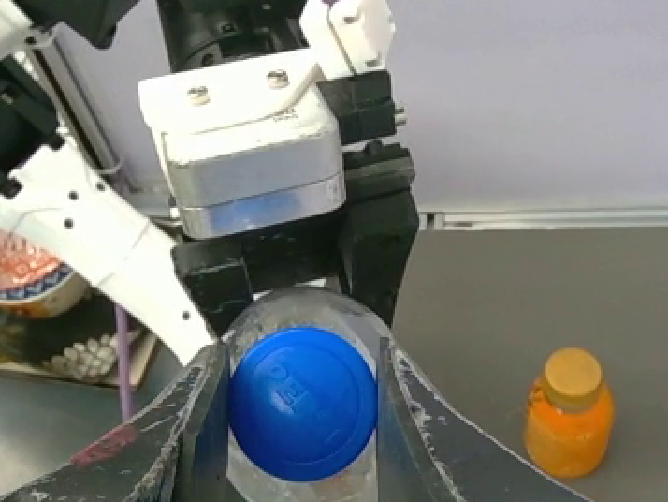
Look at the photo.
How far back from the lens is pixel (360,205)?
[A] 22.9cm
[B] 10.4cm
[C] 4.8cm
[A]

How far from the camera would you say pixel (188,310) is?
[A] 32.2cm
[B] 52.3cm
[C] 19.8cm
[B]

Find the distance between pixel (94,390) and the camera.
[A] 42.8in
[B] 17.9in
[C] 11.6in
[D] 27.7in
[D]

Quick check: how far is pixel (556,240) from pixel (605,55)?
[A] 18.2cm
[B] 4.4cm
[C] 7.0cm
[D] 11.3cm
[A]

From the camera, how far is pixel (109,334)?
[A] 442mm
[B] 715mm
[B]

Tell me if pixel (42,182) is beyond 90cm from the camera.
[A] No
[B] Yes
[A]

